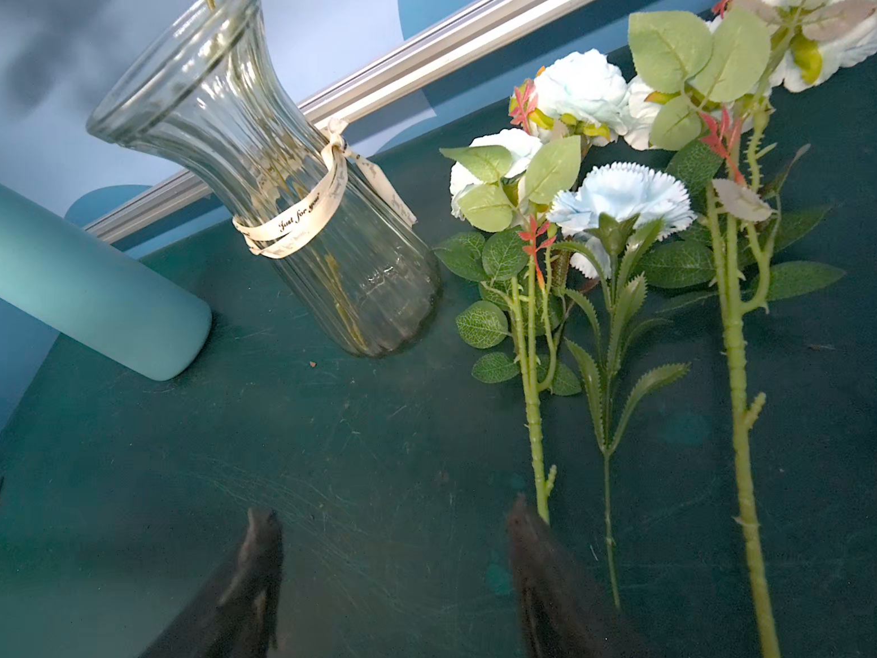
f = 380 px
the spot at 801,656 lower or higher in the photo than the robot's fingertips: lower
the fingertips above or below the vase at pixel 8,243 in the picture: below
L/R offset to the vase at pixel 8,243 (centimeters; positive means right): -30.8
